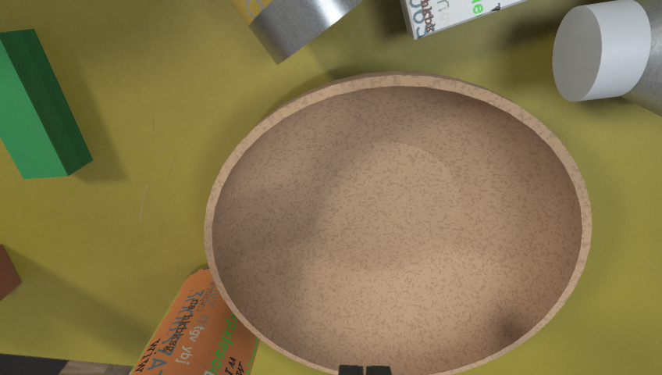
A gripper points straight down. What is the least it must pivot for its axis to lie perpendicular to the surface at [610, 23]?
about 43 degrees
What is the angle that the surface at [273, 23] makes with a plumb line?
about 61 degrees
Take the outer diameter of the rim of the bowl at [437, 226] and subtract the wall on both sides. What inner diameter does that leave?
about 0.147m
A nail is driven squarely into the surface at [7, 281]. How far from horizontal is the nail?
about 0 degrees
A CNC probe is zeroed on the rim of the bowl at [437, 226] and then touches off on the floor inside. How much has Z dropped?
about 0.040m
